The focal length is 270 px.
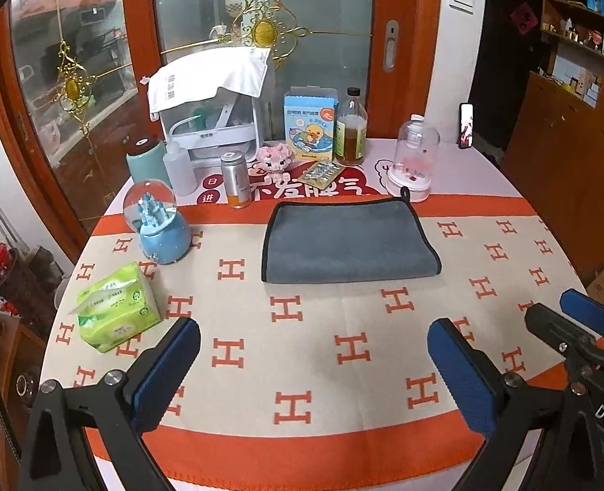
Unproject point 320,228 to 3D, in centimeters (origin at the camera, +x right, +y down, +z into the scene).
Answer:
(3.3, -3.0, 49.6)

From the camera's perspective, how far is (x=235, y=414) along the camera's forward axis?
0.959 ft

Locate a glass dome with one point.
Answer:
[414,160]

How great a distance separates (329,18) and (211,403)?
0.873m

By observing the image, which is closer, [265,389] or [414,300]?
[265,389]

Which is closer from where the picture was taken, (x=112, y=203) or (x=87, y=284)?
(x=87, y=284)

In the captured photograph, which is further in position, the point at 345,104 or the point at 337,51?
the point at 337,51

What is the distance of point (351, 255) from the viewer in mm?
445

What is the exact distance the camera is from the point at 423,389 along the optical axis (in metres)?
0.304

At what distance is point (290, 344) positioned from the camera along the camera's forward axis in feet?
1.185

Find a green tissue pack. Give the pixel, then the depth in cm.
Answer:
(118,305), 33.0 cm

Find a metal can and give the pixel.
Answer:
(235, 179)

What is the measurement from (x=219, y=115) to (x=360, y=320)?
1.794 feet

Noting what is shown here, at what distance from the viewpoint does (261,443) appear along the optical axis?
268 mm

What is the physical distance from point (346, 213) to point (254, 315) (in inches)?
10.38

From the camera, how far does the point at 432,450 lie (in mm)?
242

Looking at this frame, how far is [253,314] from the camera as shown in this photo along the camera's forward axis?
394 mm

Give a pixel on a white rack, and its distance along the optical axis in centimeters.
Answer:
[211, 107], 58.0 centimeters

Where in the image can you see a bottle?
[352,129]

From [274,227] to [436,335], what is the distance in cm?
41.6

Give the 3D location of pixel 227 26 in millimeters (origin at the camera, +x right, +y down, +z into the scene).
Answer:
(-209, -588, 538)

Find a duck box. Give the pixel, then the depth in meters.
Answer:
(311, 124), 0.611 meters

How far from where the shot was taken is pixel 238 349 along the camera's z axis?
0.356 meters
